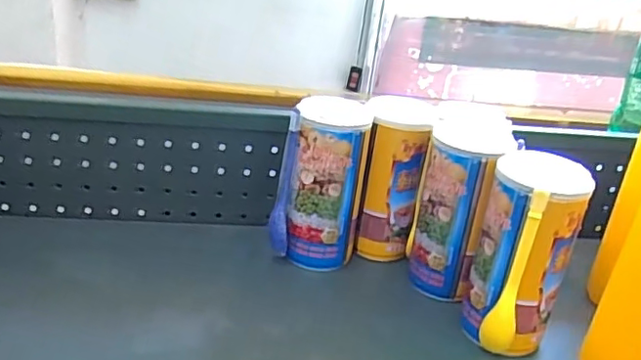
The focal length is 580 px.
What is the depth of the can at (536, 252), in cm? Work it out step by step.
Edges: (553, 154), (487, 351)
True size ≈ 15.6 cm
Size in pixels = √((553 − 487)² + (351 − 154)²) = 208 px
Depth = focal length × true size / size in pixels = 580 × 15.6 / 208 = 43.5 cm
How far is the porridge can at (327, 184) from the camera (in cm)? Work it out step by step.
Edges: (332, 95), (305, 268)
True size ≈ 15.5 cm
Size in pixels = √((332 − 305)² + (268 − 95)²) = 175 px
Depth = focal length × true size / size in pixels = 580 × 15.5 / 175 = 51.4 cm
